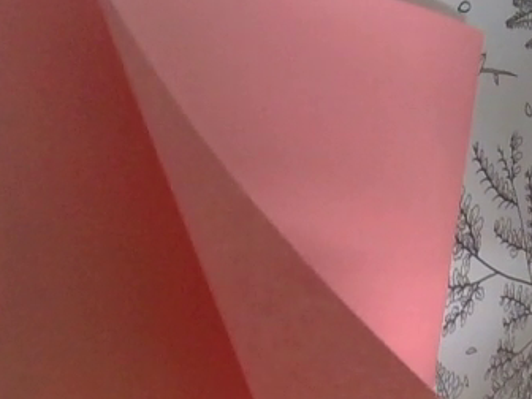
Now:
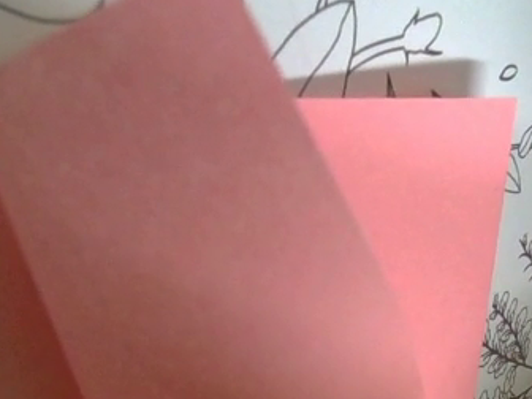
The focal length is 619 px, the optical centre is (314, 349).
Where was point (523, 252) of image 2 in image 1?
[475, 157]
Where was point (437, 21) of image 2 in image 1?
out of view
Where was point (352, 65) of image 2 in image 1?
out of view
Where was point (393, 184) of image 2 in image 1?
[382, 64]
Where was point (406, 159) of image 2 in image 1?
[391, 47]
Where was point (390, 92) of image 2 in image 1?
out of view
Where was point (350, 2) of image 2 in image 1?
out of view
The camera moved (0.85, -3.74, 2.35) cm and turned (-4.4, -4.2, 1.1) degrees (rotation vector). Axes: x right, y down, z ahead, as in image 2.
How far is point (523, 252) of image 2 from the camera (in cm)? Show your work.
In image 1: (475, 157)
Lens distortion: small
With the camera's turn undone = (475, 157) rotated by (4.4, 4.2, -1.1) degrees = (525, 95)
Disparity in y = 95 - 252 = -157 px
Pixels from centre = 95 - 349 = -254 px
Depth = (focal length * move down - pixels from centre * move ahead) / disparity = (619 * (-3.74) - (-254) * 2.35) / (-157) = (-2315.06 - (-596.9)) / (-157) = -1718.16 / (-157) = 10.9 cm
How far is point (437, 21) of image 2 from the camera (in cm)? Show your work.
In image 1: out of view, so can't triangulate
Depth: about 7.9 cm
